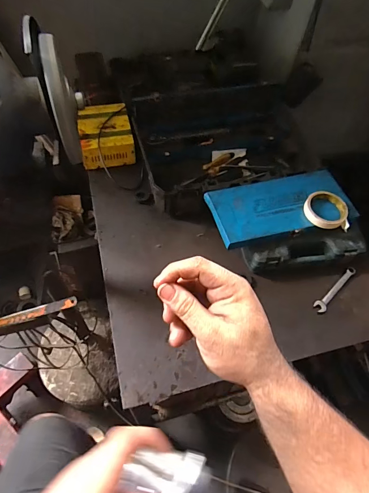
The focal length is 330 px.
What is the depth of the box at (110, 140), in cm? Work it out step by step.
Edge pixels: (101, 105), (111, 167)
True span ≈ 17.0 cm
Span in pixels = √((111 - 101)² + (167 - 105)²) = 63 px
Distance = focal length × true span / span in pixels = 330 × 17.0 / 63 = 89.0 cm
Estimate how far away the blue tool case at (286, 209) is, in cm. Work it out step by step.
Edge pixels: (214, 223), (346, 194)
True span ≈ 30.3 cm
Span in pixels = √((346 - 214)² + (223 - 194)²) = 135 px
Distance = focal length × true span / span in pixels = 330 × 30.3 / 135 = 74.1 cm
